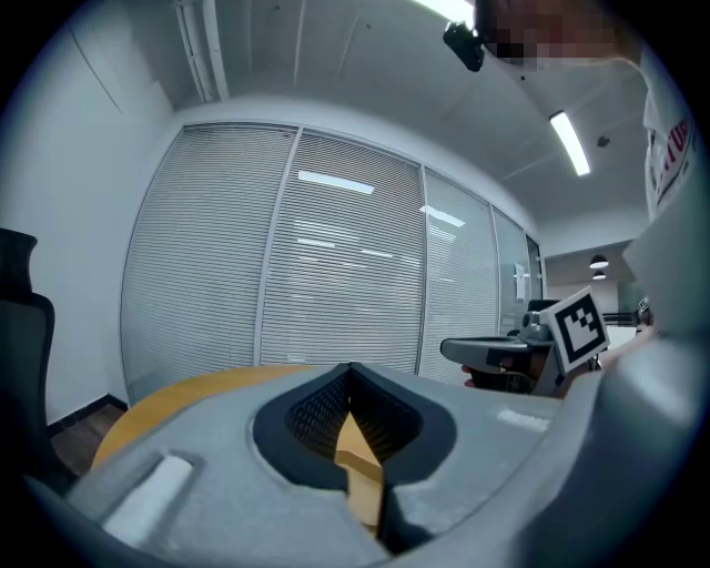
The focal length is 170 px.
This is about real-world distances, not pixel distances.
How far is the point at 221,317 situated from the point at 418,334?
1.31 metres

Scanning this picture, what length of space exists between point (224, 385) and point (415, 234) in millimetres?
1438

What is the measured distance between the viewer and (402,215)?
1.22 meters

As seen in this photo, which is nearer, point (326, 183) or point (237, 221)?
point (237, 221)

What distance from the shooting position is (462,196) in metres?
1.49

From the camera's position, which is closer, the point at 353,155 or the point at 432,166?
the point at 353,155

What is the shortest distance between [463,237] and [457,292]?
1.776 feet

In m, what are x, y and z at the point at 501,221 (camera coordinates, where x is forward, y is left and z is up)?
(1.739, -1.980, 0.815)

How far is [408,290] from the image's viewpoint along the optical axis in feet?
3.85

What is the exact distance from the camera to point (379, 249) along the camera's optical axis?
3.712 feet

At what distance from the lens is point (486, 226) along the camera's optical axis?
1582mm

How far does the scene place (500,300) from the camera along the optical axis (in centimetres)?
153.6

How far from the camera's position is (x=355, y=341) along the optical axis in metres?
1.02

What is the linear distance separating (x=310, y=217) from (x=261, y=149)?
2.284 feet

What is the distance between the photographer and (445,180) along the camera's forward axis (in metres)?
1.44

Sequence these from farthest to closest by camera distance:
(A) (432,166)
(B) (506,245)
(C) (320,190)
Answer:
(B) (506,245) → (A) (432,166) → (C) (320,190)

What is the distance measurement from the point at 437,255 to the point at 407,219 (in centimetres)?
38.9

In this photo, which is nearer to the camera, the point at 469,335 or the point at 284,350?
the point at 284,350

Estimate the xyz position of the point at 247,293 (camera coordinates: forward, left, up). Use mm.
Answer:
(859, 604, -65)

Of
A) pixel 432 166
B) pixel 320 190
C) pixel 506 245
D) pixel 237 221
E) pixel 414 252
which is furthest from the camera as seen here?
pixel 506 245

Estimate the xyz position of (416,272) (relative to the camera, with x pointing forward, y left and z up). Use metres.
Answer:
(1.207, -0.467, 0.072)

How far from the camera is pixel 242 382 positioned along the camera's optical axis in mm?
518

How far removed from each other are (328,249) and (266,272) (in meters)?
0.40
